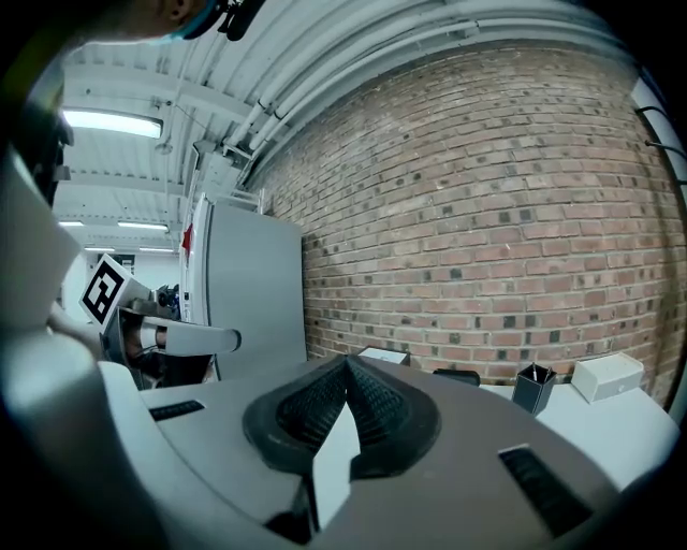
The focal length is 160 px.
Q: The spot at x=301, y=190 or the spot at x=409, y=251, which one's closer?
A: spot at x=409, y=251
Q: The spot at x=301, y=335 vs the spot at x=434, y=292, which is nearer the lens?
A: spot at x=434, y=292
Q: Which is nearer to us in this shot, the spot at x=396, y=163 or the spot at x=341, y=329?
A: spot at x=396, y=163
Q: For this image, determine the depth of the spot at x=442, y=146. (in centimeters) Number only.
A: 51.5
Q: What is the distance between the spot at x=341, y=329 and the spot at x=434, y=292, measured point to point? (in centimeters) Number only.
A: 48.7
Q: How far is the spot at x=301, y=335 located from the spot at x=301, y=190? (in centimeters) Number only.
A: 96.8
